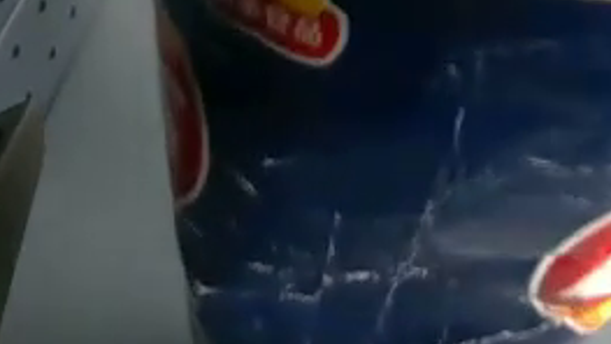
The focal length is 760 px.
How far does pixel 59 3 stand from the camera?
31.4 centimetres

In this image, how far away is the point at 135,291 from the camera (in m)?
0.26

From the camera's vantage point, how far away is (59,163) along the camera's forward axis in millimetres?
294

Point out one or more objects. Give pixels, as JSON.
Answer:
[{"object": "blue can", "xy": [472, 270]}]

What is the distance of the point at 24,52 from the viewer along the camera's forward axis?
28.7 centimetres
